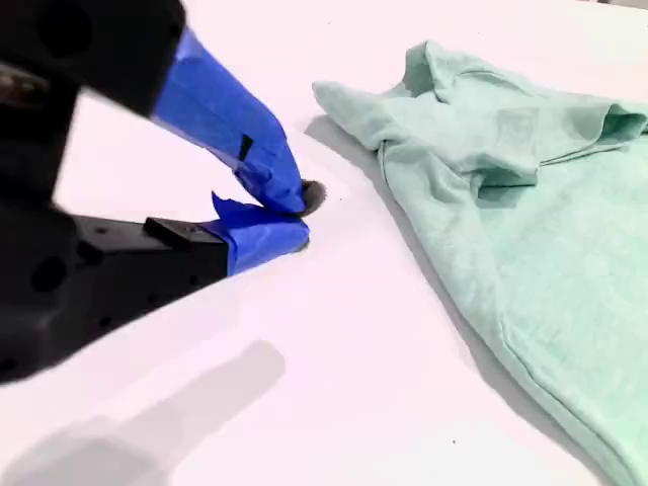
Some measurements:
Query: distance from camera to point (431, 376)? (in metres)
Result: About 0.152 meters
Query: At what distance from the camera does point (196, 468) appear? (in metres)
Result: About 0.128 meters
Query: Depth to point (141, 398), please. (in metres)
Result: About 0.144 meters
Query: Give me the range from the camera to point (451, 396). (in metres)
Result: About 0.147 meters
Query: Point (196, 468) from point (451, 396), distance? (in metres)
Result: About 0.081 meters
